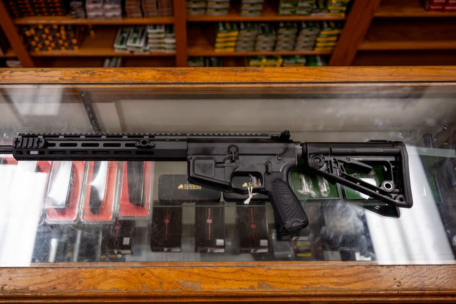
the camera and the wooden shelf near (92,22) more than 50 centimeters apart?
(a) No
(b) Yes
(b)
the camera and the spot at (215,72) more than 200 centimeters apart?
(a) Yes
(b) No
(b)
the camera and the black pistol grip more than 54 centimeters apart?
(a) No
(b) Yes
(b)
the camera and the black rifle more than 190 centimeters apart?
(a) No
(b) Yes
(a)
the camera and the spot at (272,48) more than 60 centimeters apart?
(a) No
(b) Yes
(b)
